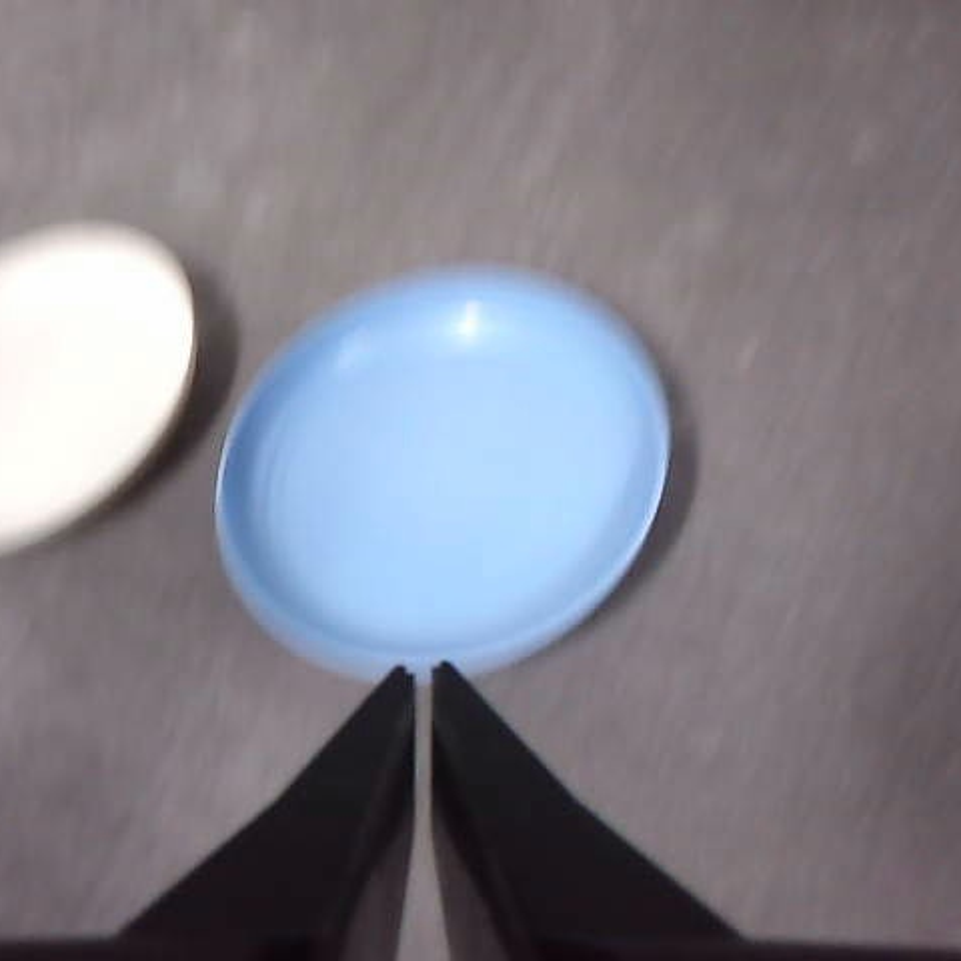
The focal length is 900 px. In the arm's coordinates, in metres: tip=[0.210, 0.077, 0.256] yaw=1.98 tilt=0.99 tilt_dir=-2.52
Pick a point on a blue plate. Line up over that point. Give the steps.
Blue plate: pixel (445, 465)
Where the gripper would land: (622, 926)
Gap right in the image ~ -0.054 m
Gap up in the image ~ 0.185 m
Image right, in the arm's axes = (cos(yaw), sin(yaw)) = (cos(1.98), sin(1.98)) = (-0.398, 0.917)
Image up, in the arm's axes = (-sin(yaw), cos(yaw)) = (-0.917, -0.398)
Move = gap right * image right + gap up * image up = -0.054 * (-0.398, 0.917) + 0.185 * (-0.917, -0.398) = (-0.148, -0.123) m
Target = tip + move = (0.210, 0.077) + (-0.148, -0.123) = (0.062, -0.046) m
Length of the move = sqrt((-0.148)**2 + (-0.123)**2) = 0.192 m
Lined up already (within 0.02 m)? 0.192 >= 0.02, so no
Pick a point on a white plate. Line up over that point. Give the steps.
White plate: pixel (23, 385)
Where the gripper would land: (622, 926)
Gap right in the image ~ -0.289 m
Gap up in the image ~ 0.271 m
Image right, in the arm's axes = (cos(yaw), sin(yaw)) = (cos(1.98), sin(1.98)) = (-0.398, 0.917)
Image up, in the arm's axes = (-sin(yaw), cos(yaw)) = (-0.917, -0.398)
Move = gap right * image right + gap up * image up = -0.289 * (-0.398, 0.917) + 0.271 * (-0.917, -0.398) = (-0.133, -0.373) m
Target = tip + move = (0.210, 0.077) + (-0.133, -0.373) = (0.077, -0.296) m
Length of the move = sqrt((-0.133)**2 + (-0.373)**2) = 0.396 m
Lined up already (within 0.02 m)? 0.396 >= 0.02, so no
